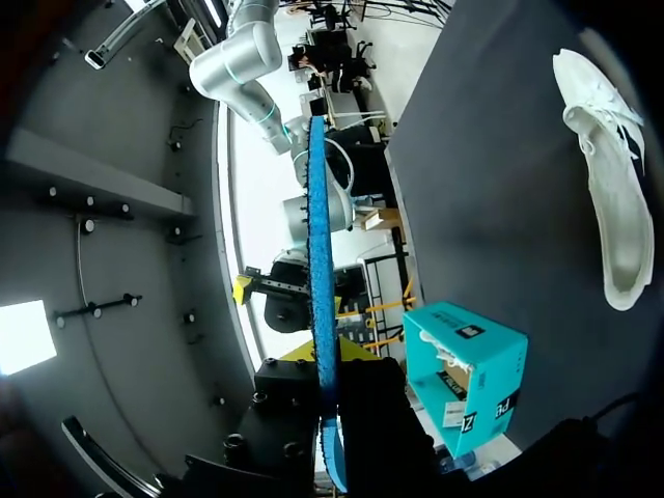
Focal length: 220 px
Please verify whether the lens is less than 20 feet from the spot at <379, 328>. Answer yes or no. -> Yes
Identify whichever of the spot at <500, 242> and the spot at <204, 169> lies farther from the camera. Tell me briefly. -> the spot at <204, 169>
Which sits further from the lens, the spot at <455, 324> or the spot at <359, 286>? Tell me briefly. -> The spot at <359, 286> is more distant.
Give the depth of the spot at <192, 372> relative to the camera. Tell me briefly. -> Somewhere near 7.6 feet.
